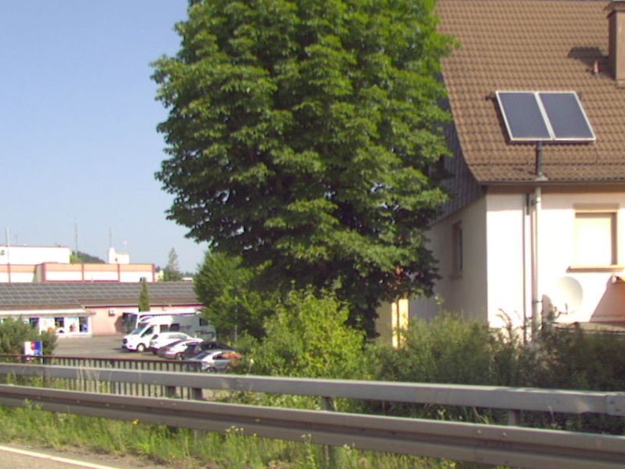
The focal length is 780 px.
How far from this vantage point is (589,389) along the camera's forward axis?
7.65 meters

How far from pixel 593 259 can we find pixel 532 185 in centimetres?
219

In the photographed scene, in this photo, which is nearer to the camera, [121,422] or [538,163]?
[121,422]

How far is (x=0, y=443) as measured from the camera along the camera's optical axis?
33.9ft

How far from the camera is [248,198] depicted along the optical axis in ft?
60.8

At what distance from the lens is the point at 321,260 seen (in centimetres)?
1700

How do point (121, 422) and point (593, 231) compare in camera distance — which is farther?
point (593, 231)

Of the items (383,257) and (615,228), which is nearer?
(615,228)

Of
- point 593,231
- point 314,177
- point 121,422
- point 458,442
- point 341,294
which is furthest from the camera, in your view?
point 341,294

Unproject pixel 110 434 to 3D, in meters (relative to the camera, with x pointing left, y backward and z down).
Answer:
(2.40, -9.16, 2.30)

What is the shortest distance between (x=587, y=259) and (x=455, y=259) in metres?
4.31

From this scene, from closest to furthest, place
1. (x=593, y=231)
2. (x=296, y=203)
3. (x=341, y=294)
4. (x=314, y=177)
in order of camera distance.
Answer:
(x=314, y=177) → (x=593, y=231) → (x=341, y=294) → (x=296, y=203)

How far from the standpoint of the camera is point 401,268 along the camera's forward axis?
1877cm

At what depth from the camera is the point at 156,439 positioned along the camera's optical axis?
8.48 meters

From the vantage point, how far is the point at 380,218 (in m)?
17.8

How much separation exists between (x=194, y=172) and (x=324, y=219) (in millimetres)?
3296

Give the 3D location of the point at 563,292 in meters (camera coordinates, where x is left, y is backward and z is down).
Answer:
(-5.61, -17.31, 1.26)

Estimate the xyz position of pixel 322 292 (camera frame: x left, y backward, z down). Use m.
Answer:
(-0.28, -20.07, 1.46)

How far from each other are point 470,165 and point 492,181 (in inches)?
40.0

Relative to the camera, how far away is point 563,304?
17259 mm

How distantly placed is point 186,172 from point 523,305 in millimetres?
8196

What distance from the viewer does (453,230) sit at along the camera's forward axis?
2115cm

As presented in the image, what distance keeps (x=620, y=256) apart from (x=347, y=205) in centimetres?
636
